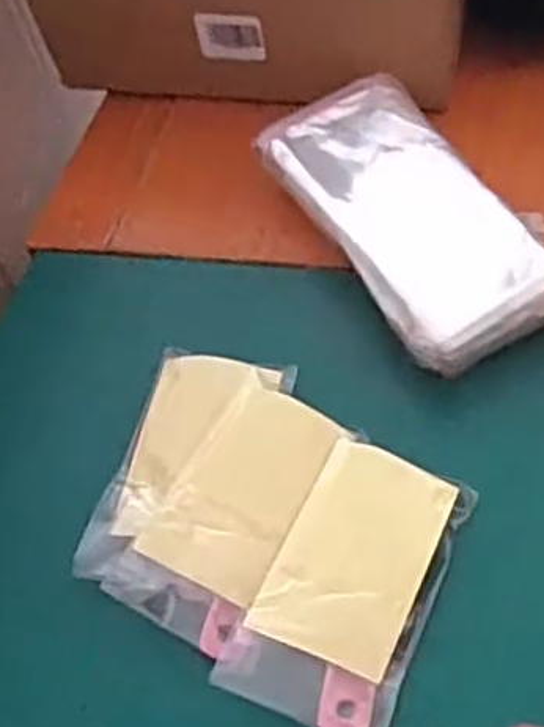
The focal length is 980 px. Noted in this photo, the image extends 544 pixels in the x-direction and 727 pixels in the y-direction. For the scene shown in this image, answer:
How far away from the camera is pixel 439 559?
0.407 metres

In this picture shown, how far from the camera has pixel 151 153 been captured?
0.614 metres

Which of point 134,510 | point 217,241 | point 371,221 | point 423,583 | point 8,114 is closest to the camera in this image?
point 423,583

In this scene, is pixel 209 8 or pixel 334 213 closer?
pixel 334 213

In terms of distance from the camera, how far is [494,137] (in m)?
0.563

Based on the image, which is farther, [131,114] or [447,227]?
[131,114]

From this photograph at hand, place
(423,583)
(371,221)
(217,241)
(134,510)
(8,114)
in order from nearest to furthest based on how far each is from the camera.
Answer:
(423,583)
(134,510)
(371,221)
(217,241)
(8,114)

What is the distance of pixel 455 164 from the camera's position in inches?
19.93

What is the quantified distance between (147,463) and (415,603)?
140mm

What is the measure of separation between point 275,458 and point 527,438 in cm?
11.9

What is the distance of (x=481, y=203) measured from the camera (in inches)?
19.07

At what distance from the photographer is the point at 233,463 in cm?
44.0

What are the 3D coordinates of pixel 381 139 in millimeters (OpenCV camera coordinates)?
(59, -121, 523)

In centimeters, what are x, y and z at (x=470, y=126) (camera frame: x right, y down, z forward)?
(11.9, -14.2, 57.1)

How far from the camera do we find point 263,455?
17.34 inches

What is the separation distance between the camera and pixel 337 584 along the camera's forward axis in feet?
1.326

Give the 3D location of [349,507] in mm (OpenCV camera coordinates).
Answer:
(34, 62, 423)

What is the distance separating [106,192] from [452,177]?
209 mm

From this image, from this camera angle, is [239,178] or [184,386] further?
[239,178]

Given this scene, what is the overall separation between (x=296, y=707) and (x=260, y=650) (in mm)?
26

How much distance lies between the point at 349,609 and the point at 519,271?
0.572ft

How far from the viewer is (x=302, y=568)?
1.345 feet

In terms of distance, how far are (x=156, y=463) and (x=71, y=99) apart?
0.327 metres
